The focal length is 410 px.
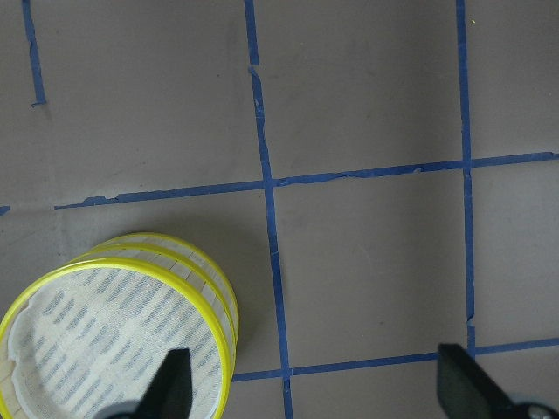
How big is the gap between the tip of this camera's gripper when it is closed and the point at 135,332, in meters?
0.30

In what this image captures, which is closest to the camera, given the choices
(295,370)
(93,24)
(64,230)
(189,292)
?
(189,292)

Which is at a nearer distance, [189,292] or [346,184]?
[189,292]

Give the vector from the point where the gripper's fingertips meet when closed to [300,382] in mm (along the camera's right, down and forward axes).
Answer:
(12, 162, 354)

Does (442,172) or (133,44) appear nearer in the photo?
(133,44)

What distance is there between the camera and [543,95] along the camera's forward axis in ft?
1.56

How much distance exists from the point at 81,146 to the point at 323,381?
1.341ft

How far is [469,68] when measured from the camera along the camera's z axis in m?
0.47

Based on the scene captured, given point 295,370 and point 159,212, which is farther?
point 295,370

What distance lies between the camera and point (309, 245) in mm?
490

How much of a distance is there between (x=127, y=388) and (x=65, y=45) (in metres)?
0.38

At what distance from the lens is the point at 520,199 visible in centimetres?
49.1

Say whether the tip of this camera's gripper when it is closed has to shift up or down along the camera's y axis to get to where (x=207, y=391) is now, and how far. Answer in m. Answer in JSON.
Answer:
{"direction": "down", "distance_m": 0.127}

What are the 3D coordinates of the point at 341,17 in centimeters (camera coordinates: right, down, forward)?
(6.7, -21.6, 45.5)

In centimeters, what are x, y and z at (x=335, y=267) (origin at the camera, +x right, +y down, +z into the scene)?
(6.6, 7.1, 49.5)

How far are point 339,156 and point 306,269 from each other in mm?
141

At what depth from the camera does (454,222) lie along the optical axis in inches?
19.38

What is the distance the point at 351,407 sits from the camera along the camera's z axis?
1.712ft

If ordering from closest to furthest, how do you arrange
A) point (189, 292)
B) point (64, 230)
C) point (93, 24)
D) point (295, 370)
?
point (189, 292) < point (93, 24) < point (64, 230) < point (295, 370)

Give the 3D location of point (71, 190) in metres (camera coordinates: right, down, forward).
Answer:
(-0.244, -0.022, 0.471)

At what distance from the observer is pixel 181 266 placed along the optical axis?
405 millimetres

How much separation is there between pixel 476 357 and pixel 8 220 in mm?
597

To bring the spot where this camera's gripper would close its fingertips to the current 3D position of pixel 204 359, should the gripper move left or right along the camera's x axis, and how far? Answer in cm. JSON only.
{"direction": "left", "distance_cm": 8.9}

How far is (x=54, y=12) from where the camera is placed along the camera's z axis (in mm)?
443

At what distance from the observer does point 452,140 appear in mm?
478

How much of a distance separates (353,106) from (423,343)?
30.8 centimetres

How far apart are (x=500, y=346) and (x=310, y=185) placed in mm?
321
